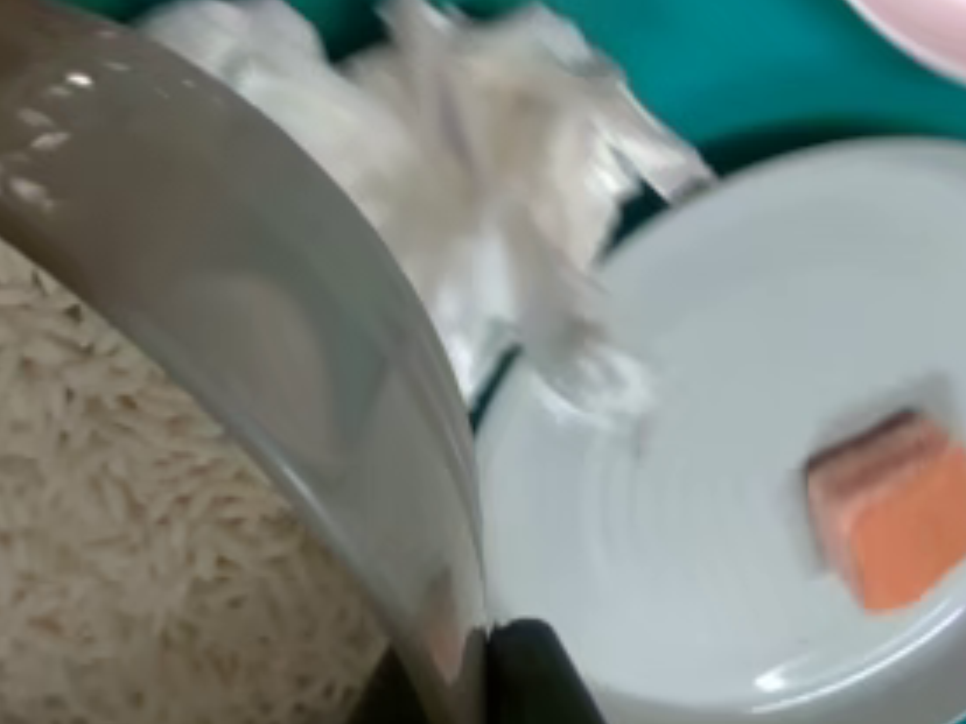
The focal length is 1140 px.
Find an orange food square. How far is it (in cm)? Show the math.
Pixel: (897, 508)
Opposite edges: (861, 436), (936, 579)
Size in the image = √((936 − 861)² + (579 − 436)²) = 161 px
Actual size ≈ 4.0 cm
Distance from the camera = focal length × actual size / size in the image = 1140 × 4.0 / 161 = 28.3 cm
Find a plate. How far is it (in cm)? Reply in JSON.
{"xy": [887, 274], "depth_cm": 27.5}
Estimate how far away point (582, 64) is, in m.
0.222
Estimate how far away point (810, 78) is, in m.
0.254
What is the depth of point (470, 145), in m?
0.201
